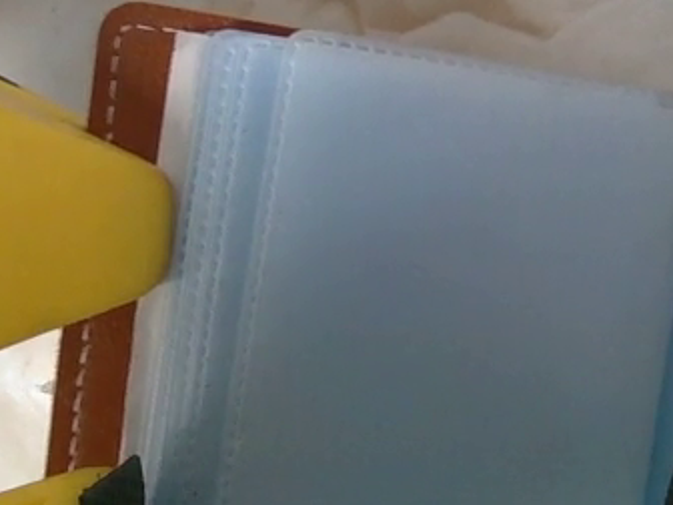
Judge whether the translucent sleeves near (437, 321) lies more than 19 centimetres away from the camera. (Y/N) N
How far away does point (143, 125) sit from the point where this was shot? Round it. ~10 centimetres
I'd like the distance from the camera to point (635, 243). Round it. ~10 centimetres
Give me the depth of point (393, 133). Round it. ~9 centimetres
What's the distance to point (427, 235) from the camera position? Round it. ~9 centimetres
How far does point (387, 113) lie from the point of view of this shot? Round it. ~9 centimetres
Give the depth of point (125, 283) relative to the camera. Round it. ~10 centimetres
